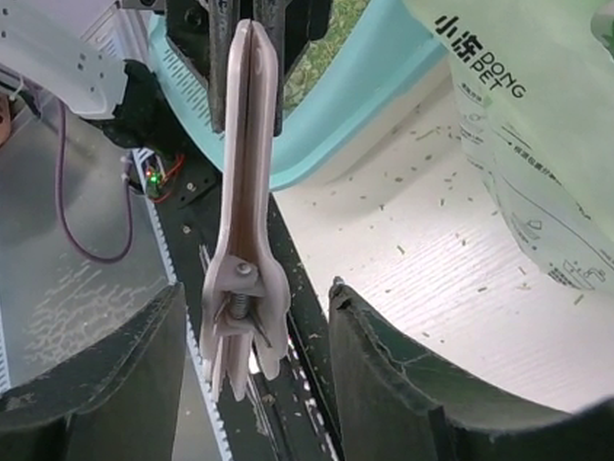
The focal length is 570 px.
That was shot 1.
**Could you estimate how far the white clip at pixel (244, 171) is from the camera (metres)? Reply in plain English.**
I'd say 0.145m.

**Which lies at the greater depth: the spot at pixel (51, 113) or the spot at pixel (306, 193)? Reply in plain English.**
The spot at pixel (51, 113) sits farther back.

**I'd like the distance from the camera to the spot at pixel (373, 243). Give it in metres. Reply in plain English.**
Roughly 0.565m from the viewpoint.

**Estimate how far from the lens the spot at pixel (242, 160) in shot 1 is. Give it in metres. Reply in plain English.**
Looks like 0.144m.

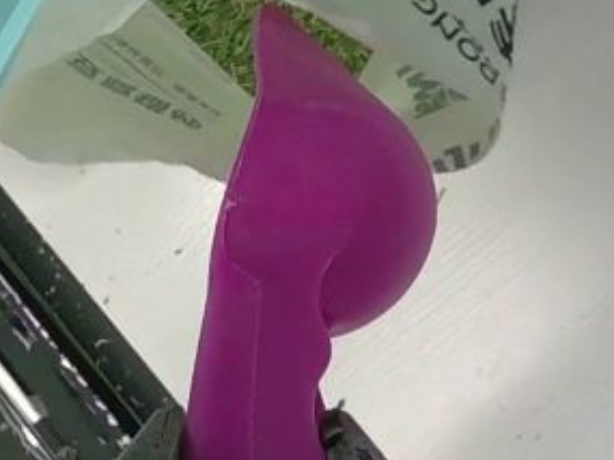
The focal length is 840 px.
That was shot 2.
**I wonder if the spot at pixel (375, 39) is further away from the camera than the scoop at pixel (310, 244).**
yes

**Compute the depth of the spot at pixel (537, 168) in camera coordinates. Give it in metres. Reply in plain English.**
Roughly 0.424m from the viewpoint.

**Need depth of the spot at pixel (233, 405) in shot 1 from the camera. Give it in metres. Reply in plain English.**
Close to 0.600m.

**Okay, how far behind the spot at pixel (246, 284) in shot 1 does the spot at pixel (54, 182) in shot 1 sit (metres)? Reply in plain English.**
It's 0.711m farther away.

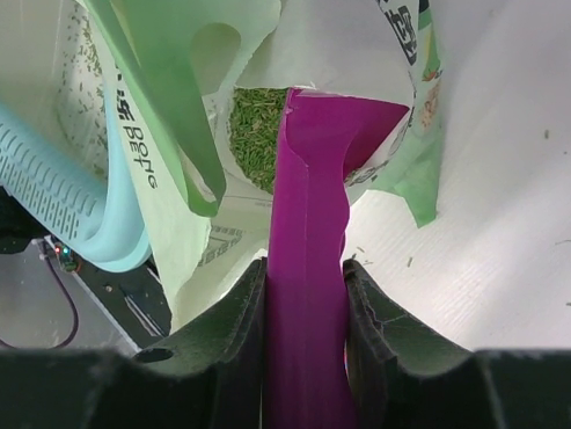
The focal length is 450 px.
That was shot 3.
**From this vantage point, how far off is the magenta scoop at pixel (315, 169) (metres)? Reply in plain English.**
Its depth is about 0.135m.

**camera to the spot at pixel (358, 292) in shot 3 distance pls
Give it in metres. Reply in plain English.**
The camera is 0.111m from the spot at pixel (358, 292) in shot 3.

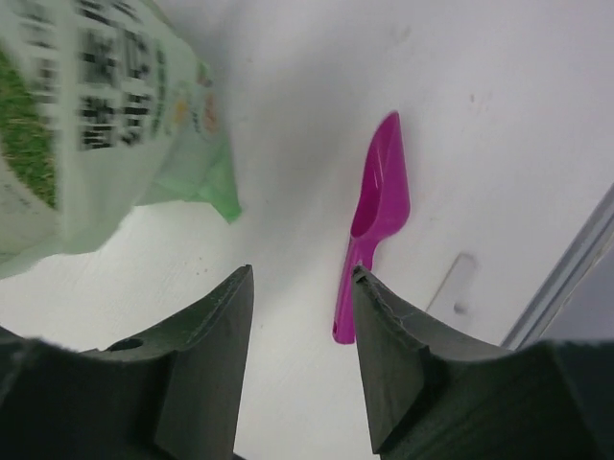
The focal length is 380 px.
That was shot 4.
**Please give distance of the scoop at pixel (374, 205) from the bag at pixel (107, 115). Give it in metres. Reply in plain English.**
I'd say 0.227m.

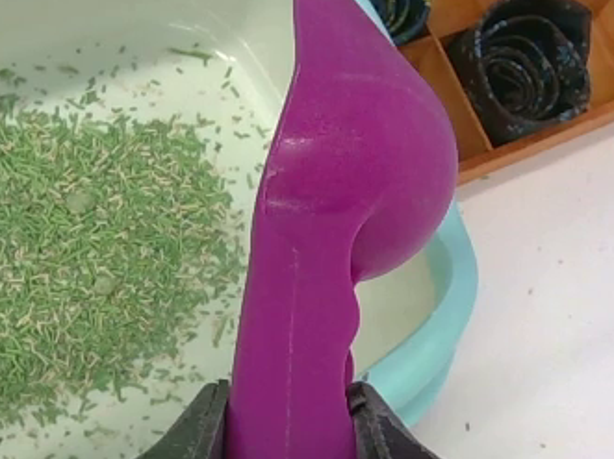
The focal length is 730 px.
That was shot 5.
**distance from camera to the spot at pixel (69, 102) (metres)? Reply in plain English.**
0.453m, roughly.

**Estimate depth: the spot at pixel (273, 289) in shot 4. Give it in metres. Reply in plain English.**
The depth is 0.387m.

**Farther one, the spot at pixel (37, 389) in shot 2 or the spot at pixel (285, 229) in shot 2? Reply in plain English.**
The spot at pixel (37, 389) in shot 2, by depth.

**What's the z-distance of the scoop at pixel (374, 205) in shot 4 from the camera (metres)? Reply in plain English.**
That's 0.337m.

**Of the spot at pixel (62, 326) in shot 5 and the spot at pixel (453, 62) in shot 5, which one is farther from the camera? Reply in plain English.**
It would be the spot at pixel (453, 62) in shot 5.

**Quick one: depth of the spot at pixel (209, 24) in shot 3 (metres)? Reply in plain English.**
It's roughly 0.165m from the lens.

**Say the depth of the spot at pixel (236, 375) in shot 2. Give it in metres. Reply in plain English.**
Approximately 0.129m.

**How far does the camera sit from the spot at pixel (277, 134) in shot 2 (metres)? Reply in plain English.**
The camera is 0.171m from the spot at pixel (277, 134) in shot 2.

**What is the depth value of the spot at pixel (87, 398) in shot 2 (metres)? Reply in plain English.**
About 0.541m from the camera.

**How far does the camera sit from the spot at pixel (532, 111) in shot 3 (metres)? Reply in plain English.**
Somewhere near 0.323m.

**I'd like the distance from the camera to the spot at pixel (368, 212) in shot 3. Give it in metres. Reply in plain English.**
Approximately 0.411m.

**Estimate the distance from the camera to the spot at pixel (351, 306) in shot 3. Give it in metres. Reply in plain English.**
0.108m or so.

